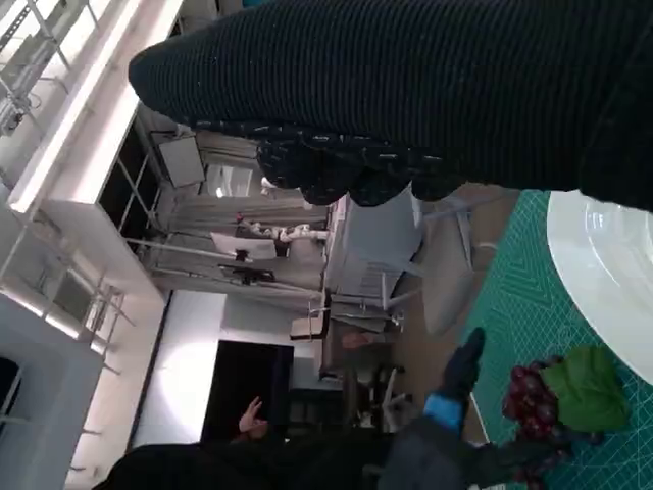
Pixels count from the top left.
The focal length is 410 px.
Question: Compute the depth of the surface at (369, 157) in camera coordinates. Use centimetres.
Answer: 8.4 cm

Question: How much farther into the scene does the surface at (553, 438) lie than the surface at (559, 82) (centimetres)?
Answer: 32.3 cm

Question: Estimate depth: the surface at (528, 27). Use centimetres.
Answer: 6.3 cm

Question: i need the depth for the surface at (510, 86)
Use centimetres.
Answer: 6.4 cm

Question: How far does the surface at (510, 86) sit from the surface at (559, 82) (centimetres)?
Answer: 0.7 cm

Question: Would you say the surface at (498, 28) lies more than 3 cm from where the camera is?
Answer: yes

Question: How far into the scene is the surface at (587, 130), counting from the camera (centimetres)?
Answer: 6.3 cm

